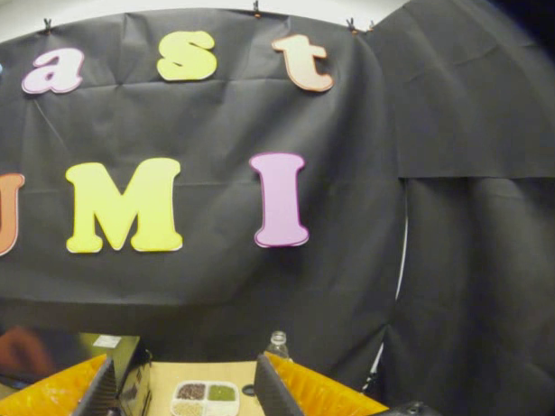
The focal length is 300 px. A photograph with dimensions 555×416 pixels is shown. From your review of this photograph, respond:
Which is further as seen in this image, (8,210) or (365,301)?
(365,301)

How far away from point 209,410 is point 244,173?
2.129 ft

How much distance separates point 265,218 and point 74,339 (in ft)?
1.836

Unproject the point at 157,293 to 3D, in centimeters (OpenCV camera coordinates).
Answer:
(-30.7, 25.4, 68.3)

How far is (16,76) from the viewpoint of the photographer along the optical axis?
1.867 ft

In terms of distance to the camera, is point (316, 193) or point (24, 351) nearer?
point (24, 351)

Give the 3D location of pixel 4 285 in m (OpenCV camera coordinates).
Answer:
(-0.764, 0.236, 0.530)

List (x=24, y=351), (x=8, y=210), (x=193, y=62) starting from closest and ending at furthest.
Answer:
(x=24, y=351)
(x=8, y=210)
(x=193, y=62)

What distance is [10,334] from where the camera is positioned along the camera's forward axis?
35.2 centimetres

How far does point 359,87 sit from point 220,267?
2.641ft

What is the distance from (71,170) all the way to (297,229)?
64.4cm

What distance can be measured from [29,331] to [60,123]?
655 mm

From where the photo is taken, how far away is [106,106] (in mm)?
680

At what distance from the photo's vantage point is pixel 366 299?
2.743ft

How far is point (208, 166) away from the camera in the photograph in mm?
748

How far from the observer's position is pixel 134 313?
0.654m

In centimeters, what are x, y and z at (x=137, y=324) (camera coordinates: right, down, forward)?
(-36.0, 35.4, 65.3)

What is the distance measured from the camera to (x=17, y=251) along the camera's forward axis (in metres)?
0.564

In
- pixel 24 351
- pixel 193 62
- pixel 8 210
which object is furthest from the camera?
pixel 193 62

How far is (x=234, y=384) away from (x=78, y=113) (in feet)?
3.011

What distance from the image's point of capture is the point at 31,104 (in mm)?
607

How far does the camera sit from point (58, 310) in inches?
23.13

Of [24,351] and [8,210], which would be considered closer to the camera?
[24,351]
